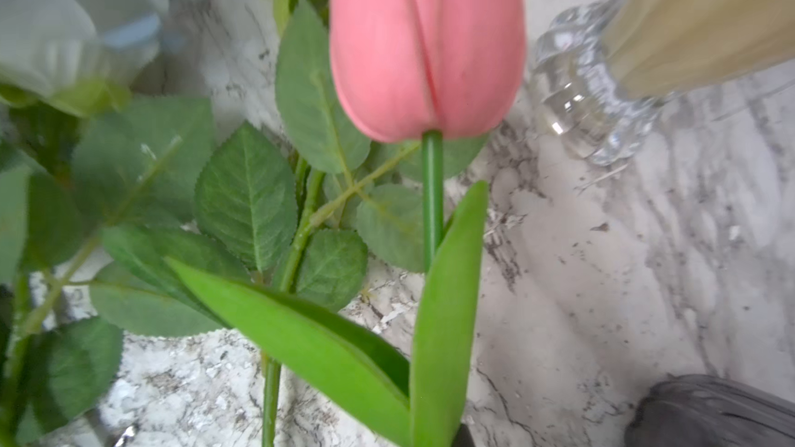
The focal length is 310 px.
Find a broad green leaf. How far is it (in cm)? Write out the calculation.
Position in the image: (246, 188)
Edge pixels: (221, 241), (284, 157)
Size in pixels = sqrt((284 - 221)^2 + (241 - 157)^2) = 105 px
Actual size ≈ 4.3 cm
Distance = focal length * actual size / size in pixels = 310 * 4.3 / 105 = 12.7 cm
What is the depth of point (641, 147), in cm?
20.9
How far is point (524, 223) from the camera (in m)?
0.184
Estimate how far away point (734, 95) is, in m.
0.236
